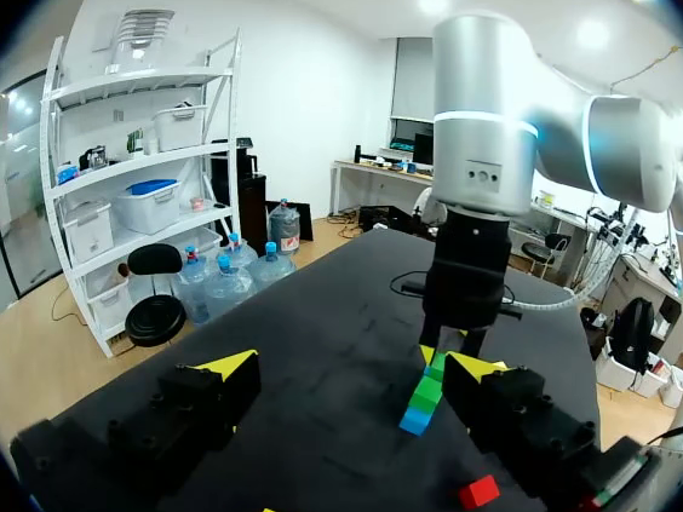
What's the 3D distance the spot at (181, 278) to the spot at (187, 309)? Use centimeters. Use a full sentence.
From the spot at (181, 278) to the spot at (187, 309) it is 19.5 cm.
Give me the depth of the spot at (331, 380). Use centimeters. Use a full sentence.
From the viewpoint of this photo, the spot at (331, 380) is 31.3 cm away.
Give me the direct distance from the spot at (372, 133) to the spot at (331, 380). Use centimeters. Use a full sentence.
Measured in 3D, the distance from the spot at (372, 133) to the spot at (331, 380) is 313.8 cm.
